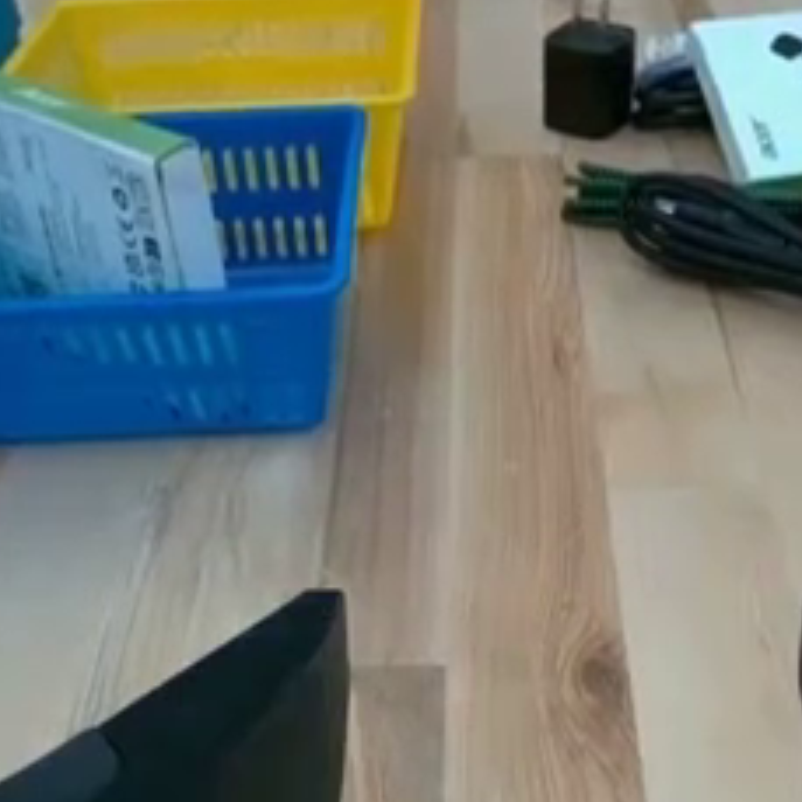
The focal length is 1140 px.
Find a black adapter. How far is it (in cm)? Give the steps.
Pixel: (590, 47)
Edge pixels: (590, 19), (590, 138)
Span in the image = 138 - 19 = 119 px
Real span ≈ 4.8 cm
Depth = focal length * real span / span in the image = 1140 * 4.8 / 119 = 46.0 cm
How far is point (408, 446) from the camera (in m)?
0.338
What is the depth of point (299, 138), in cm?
38.1
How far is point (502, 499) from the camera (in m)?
0.320
